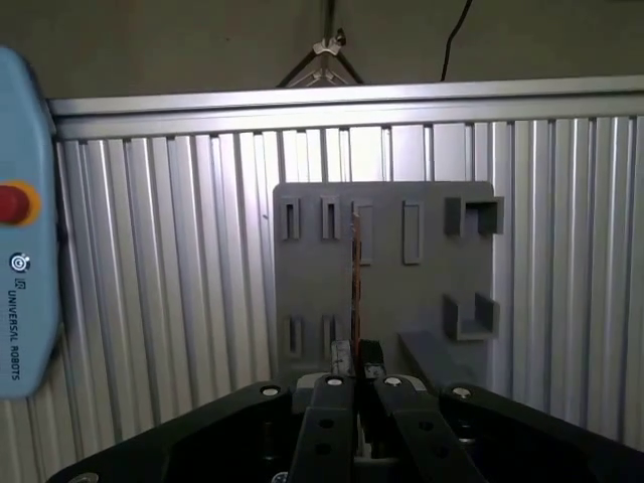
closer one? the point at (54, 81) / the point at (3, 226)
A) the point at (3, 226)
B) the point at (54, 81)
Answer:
A)
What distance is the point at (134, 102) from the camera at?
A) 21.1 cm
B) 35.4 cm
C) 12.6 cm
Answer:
B)
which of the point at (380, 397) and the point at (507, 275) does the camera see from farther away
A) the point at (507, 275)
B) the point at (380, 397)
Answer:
A)
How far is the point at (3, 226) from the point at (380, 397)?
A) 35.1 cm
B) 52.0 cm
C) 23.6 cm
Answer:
A)
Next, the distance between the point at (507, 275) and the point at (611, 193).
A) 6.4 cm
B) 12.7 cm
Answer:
B)
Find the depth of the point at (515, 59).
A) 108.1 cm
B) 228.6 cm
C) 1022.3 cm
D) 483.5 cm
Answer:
A)
